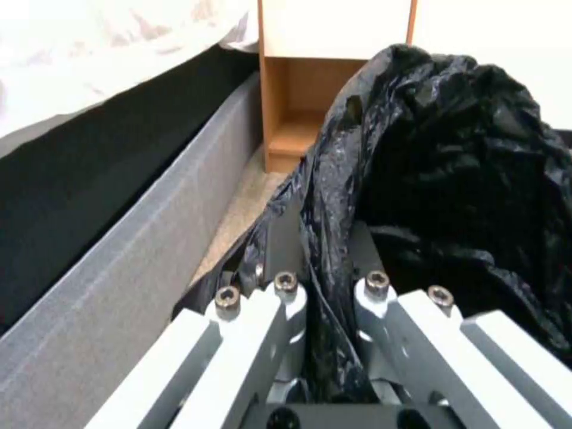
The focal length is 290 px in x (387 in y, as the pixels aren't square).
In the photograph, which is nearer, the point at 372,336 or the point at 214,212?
the point at 372,336

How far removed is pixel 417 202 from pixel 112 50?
0.37 metres

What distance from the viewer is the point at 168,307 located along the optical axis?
0.56m

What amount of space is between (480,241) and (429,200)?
0.141 ft

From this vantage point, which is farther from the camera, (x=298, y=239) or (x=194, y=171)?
(x=194, y=171)

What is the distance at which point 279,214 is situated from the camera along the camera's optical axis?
0.408ft

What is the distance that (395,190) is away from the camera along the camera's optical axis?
182 mm

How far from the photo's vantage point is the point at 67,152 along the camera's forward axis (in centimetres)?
37.0

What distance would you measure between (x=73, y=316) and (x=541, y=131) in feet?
1.57

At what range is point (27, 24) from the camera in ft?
0.84

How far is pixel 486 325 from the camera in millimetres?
79

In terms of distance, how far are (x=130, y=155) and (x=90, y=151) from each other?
0.08 meters

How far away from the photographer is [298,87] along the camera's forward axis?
1129mm

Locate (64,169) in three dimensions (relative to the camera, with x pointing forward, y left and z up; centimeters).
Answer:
(37.1, 28.5, 4.3)

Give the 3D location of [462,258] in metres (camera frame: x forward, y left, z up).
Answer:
(0.196, -0.119, -0.023)

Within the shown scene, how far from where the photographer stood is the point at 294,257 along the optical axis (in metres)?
0.11

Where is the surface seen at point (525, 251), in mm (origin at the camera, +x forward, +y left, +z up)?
(185, -154, -18)

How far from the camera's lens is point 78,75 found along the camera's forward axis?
315 mm

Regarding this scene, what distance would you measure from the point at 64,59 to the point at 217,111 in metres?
0.51

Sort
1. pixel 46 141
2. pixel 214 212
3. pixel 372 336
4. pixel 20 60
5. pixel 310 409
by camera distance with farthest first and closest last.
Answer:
1. pixel 214 212
2. pixel 46 141
3. pixel 20 60
4. pixel 372 336
5. pixel 310 409

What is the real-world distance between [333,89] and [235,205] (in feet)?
1.77

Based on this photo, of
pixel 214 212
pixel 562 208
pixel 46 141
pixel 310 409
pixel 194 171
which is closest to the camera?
pixel 310 409
